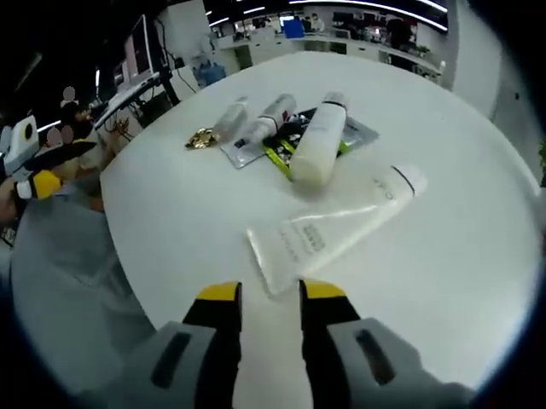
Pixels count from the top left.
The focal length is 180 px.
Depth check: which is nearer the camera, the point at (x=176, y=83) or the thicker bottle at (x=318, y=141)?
thicker bottle at (x=318, y=141)
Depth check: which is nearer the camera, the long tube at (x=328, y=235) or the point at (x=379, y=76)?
long tube at (x=328, y=235)
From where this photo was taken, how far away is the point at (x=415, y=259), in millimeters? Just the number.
120
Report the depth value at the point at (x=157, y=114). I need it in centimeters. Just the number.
149.0
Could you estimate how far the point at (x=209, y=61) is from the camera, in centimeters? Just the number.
266.2
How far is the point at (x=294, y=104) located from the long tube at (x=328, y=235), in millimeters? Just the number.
221
